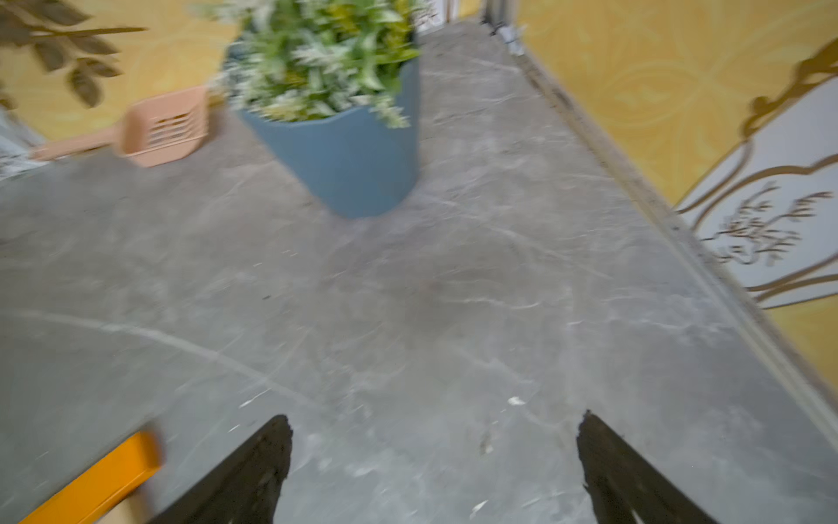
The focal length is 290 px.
(1) Say the move that gets the fingers lined up with the lighter orange bar. [m] Format: JSON Positive means left and down.
Solution: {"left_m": 0.237, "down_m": 0.139}
(2) How far does the hand have to reach forward to get level with the lighter orange bar? [m] Format: JSON
Solution: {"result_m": 0.051}
